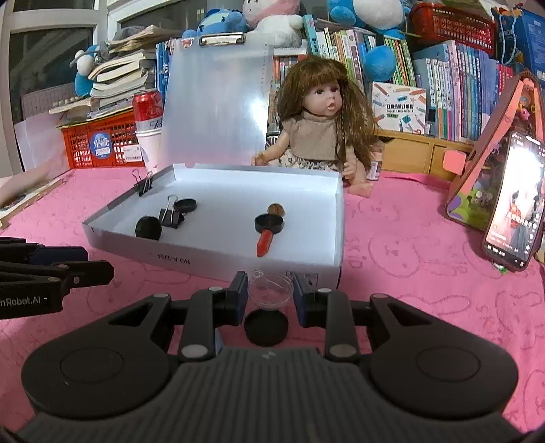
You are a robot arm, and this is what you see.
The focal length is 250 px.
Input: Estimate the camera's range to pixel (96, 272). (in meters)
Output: It's roughly 0.146 m from the lens.
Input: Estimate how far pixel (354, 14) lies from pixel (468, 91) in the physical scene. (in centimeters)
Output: Somewhere around 30.2 cm.
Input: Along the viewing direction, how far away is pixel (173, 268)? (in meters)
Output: It's 0.235 m away.
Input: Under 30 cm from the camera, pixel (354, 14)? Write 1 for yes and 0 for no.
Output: 0
